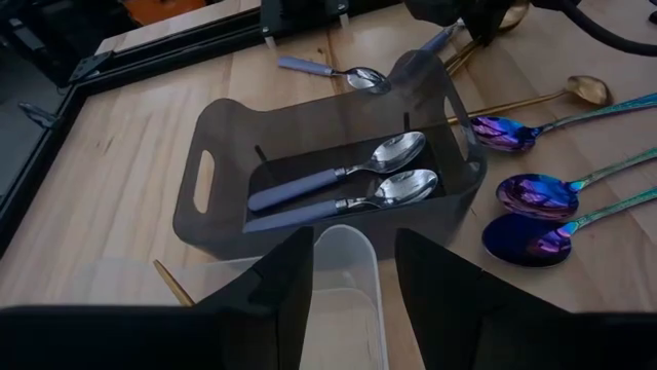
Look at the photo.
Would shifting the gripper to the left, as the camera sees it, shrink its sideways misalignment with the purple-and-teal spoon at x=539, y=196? no
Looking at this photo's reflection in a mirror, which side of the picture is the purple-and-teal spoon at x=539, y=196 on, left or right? left
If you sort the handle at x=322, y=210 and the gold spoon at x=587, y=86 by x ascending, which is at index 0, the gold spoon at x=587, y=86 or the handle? the handle
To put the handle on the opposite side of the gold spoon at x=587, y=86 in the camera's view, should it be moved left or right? right
